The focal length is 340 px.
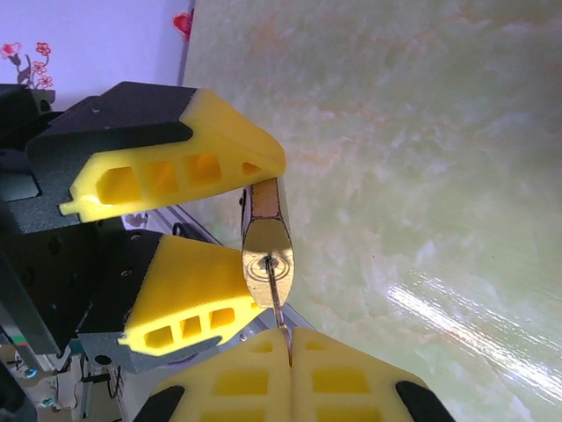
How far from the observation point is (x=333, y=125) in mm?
311

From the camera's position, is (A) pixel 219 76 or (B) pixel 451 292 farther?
(A) pixel 219 76

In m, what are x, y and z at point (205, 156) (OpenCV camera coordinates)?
(-0.024, -0.017, 0.104)

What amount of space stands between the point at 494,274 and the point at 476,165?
0.07 meters

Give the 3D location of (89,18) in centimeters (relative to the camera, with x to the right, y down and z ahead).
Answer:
(-33.6, -33.5, 58.5)

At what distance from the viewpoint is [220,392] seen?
68mm

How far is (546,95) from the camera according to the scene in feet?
0.60

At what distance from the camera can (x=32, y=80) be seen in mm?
571

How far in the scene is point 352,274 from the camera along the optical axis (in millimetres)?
286

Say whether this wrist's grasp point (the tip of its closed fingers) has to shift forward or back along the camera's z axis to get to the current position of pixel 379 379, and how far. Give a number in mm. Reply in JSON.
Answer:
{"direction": "back", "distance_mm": 28}

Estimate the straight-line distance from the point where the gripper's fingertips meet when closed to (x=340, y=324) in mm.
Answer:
216

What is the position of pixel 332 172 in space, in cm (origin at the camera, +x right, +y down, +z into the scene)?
(4.4, -3.5, 31.0)

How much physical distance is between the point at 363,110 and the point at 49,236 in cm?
24.3

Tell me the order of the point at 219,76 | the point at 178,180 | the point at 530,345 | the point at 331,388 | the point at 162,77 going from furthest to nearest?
the point at 162,77
the point at 219,76
the point at 530,345
the point at 178,180
the point at 331,388

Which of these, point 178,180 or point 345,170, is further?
point 345,170

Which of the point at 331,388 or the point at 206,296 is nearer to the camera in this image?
the point at 331,388

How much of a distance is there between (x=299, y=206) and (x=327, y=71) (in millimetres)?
130

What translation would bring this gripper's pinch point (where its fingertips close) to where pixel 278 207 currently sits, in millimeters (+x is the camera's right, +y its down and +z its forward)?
(-3, -38, 10)

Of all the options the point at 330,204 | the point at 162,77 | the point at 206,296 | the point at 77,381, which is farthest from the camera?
the point at 77,381

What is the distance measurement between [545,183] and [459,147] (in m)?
0.05

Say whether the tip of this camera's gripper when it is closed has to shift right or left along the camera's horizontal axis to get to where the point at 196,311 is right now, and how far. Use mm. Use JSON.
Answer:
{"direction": "left", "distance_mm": 34}

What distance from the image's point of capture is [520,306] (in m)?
0.19

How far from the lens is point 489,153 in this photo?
20.6 centimetres

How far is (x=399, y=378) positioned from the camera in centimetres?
6.5

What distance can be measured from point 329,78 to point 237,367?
29.5 cm

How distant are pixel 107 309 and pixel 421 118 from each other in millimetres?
225

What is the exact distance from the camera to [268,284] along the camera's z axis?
0.396 feet
